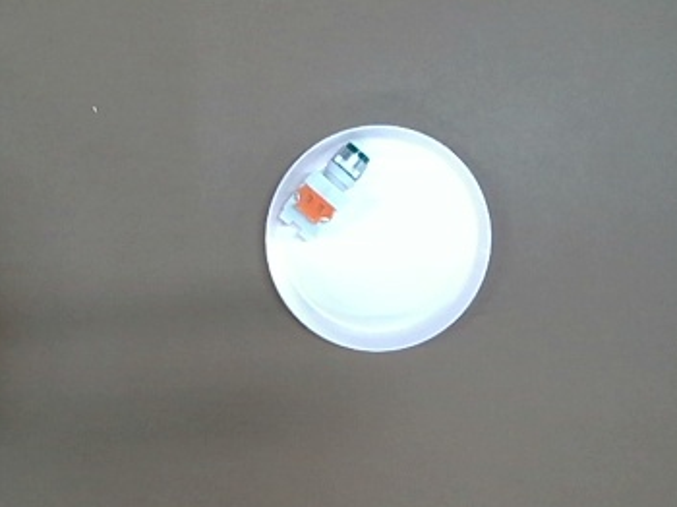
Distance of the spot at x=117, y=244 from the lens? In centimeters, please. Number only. 63.3
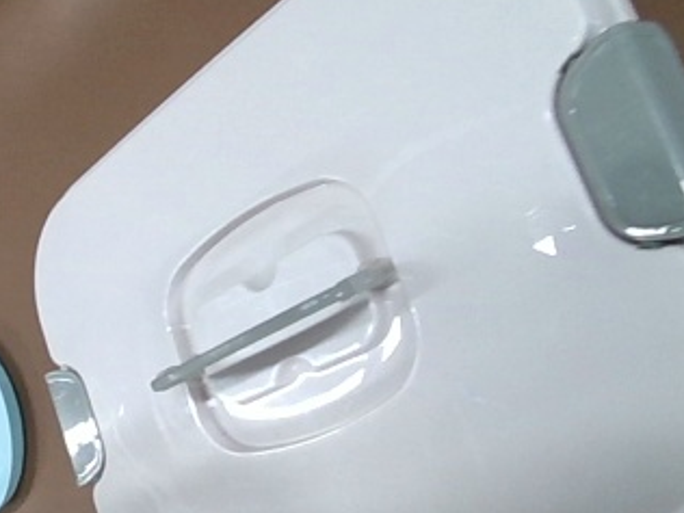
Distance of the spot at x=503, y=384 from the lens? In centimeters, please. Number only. 29.1
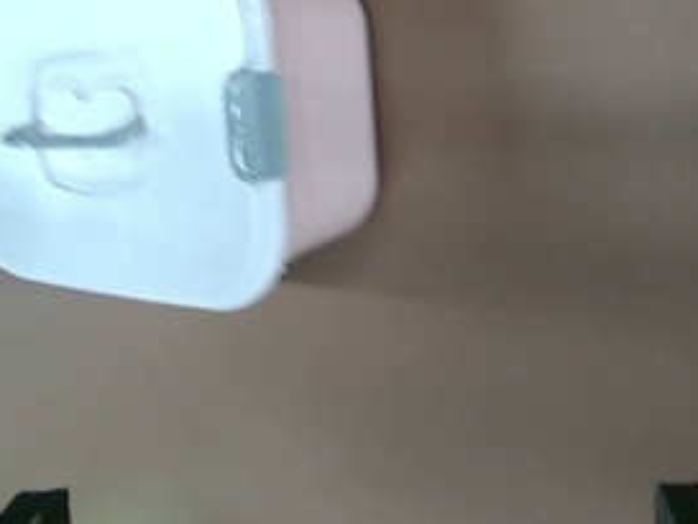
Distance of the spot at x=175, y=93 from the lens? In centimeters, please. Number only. 62.0
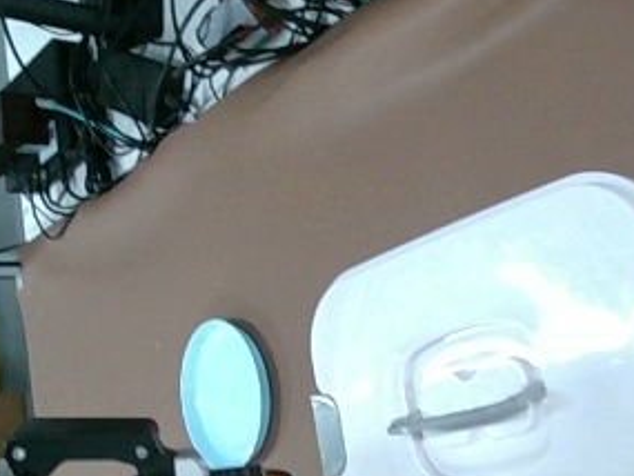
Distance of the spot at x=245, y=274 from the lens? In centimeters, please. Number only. 104.6
